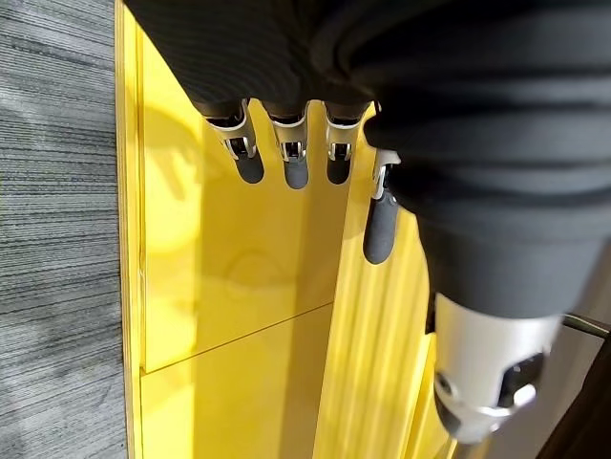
farther item, point (450, 319) vs point (26, 345): Point (26, 345)
less depth (point (312, 302) vs point (388, 318)): Point (388, 318)
point (41, 292) distance to camera: 17.2 inches
point (589, 251) depth estimate: 1.9 inches
point (542, 363) depth value: 2.5 inches
direct distance point (450, 319)–point (26, 345): 23.5 inches
